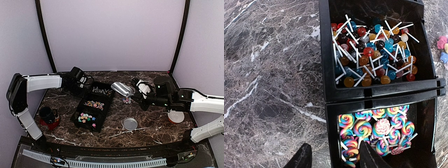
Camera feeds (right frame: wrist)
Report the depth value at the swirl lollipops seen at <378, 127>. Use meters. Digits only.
0.155
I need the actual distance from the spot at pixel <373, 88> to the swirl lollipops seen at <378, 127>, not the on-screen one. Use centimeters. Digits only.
8.9
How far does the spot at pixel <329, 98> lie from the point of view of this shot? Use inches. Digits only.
3.7
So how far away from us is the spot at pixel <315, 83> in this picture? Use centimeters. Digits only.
17.2
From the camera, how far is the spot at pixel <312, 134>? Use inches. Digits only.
6.6
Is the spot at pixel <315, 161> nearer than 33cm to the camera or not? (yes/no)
Yes.
